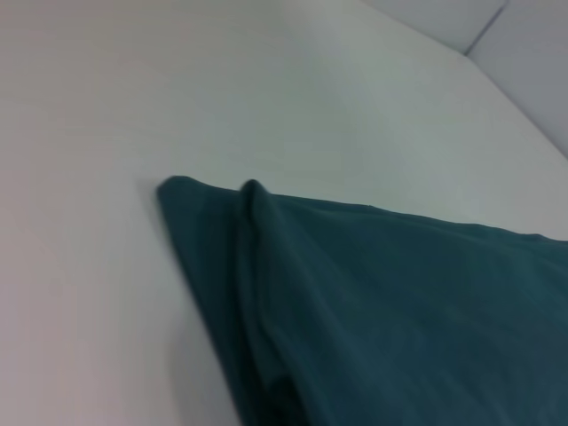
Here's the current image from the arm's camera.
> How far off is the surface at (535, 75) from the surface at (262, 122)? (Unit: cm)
80.8
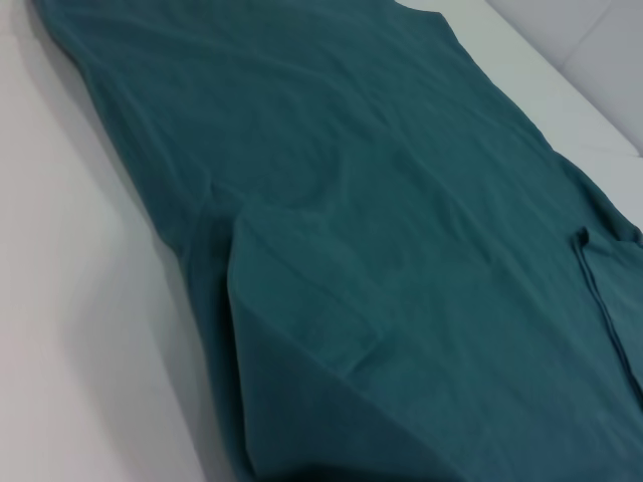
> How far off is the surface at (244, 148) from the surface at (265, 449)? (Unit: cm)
19.7
